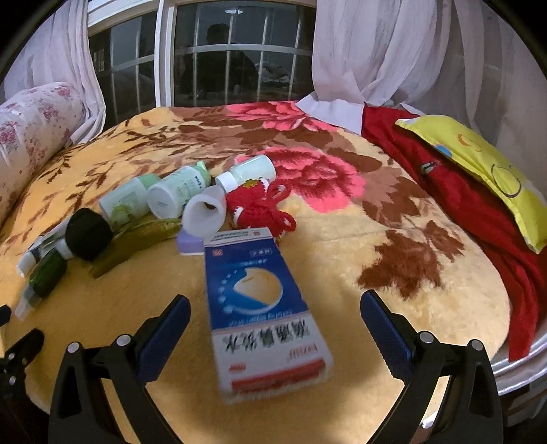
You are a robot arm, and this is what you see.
Operator: Tell me the distance from the viewpoint to point column 370, row 364. Report lengths in mm. Leave out the unit.
Robot: 104
Operator: Quick one: depth of point column 272, row 307? Report lengths in mm. Leave out the unit.
Robot: 103
Operator: Quick one: depth of point column 395, row 210? Report lengths in mm. Leave out the unit.
Robot: 276
Operator: Estimate how far point column 222, row 345 lies from point column 370, row 364 in the physical scene. Report lengths in mm. Leave out the unit.
Robot: 91
Operator: How far back from the lens is point column 315, row 74? Report lengths in mm. Leave out the unit.
Robot: 417
Operator: Determine whether point column 229, row 172 is positioned at a distance of less than 100 millimeters from the camera.
Robot: no
Operator: Between point column 315, row 74 and point column 395, row 210, how far is it? Report lengths in mm. Leave out the unit.
Robot: 412
